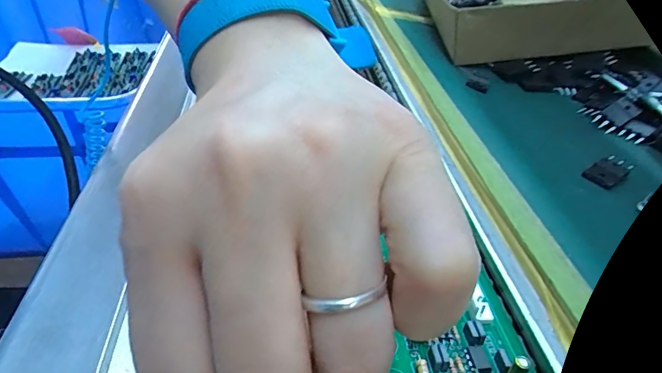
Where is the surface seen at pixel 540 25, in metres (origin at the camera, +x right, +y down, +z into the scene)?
(0.159, -0.122, 0.328)

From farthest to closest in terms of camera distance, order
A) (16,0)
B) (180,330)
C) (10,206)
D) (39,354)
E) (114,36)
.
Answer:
(114,36) > (16,0) > (10,206) > (39,354) > (180,330)

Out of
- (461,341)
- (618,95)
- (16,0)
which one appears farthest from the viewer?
(16,0)

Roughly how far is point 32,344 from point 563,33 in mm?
373

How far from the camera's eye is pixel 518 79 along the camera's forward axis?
33.6cm

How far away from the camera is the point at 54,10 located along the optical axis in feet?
2.84

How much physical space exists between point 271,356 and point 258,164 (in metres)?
0.04

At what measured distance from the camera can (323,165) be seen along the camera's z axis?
8.5 centimetres

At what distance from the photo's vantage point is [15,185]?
1.406ft

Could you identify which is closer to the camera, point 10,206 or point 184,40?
point 184,40

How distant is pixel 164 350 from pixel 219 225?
1.07 inches

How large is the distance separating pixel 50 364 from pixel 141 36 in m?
0.93

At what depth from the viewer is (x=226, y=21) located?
14.2cm

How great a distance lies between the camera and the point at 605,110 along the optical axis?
293 mm

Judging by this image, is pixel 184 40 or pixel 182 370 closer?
pixel 182 370

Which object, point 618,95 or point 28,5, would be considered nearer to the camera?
point 618,95

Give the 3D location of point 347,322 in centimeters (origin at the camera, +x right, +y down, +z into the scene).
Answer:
(0.3, 2.5, 8.0)

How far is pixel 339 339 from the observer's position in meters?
0.08

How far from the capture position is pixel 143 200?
8.4cm

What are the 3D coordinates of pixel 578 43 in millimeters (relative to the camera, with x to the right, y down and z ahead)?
(190, -110, 332)

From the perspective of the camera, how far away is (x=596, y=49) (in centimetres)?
33.7

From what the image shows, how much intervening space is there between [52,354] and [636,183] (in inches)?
10.88

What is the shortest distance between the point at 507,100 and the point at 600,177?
0.321ft
